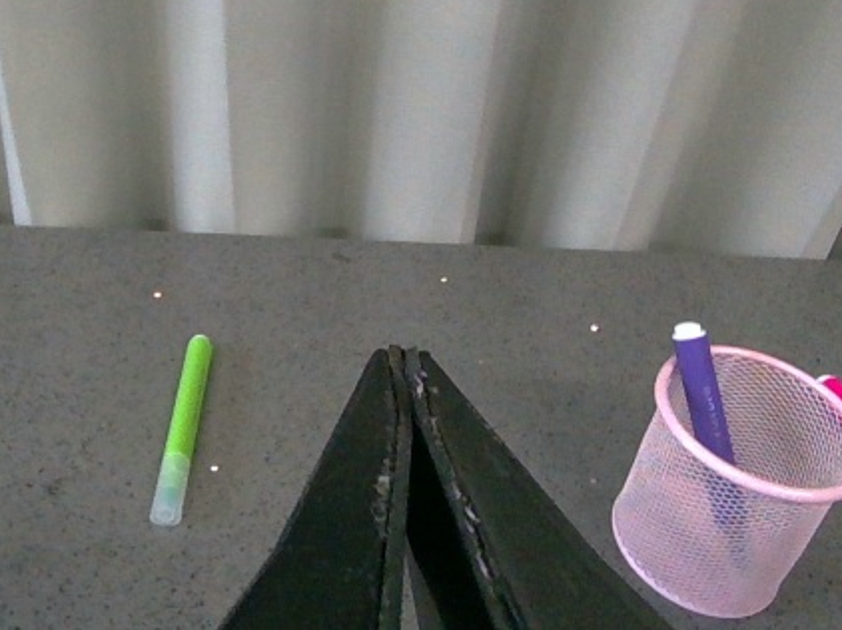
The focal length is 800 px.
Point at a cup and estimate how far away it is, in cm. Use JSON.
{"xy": [713, 531], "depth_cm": 35.1}
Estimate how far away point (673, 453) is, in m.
0.358
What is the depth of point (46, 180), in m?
0.605
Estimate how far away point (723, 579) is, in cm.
36.1
